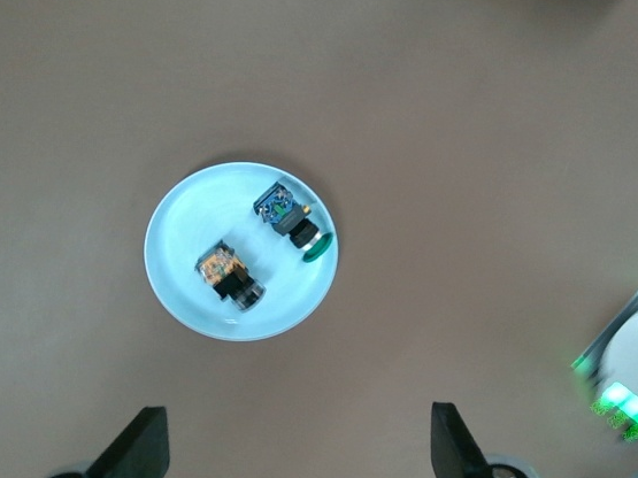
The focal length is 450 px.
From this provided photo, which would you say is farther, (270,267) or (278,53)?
(270,267)

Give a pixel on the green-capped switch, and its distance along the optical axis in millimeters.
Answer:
(293, 224), 421 millimeters

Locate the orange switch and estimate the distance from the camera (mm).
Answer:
[231, 278], 429 mm

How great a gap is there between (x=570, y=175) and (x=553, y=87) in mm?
99

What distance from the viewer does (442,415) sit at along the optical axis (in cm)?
13.6

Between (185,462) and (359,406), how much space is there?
0.709ft

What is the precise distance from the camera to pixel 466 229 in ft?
1.596

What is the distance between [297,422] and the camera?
0.531 metres

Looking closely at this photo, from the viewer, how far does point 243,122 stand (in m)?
0.416

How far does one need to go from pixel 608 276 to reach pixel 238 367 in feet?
1.509

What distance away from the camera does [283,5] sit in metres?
0.390

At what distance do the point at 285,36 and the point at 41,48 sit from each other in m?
0.202

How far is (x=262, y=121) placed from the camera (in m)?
0.418

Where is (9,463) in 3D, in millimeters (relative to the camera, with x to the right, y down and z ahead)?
(-337, 245, 487)

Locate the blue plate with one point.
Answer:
(178,253)

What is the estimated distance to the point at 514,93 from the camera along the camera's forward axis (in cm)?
44.7

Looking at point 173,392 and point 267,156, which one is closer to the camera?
point 267,156

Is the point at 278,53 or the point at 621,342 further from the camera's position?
the point at 621,342

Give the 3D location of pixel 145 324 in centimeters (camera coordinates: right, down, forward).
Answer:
(-17.9, 8.9, 46.3)

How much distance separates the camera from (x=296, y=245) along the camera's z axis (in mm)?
434
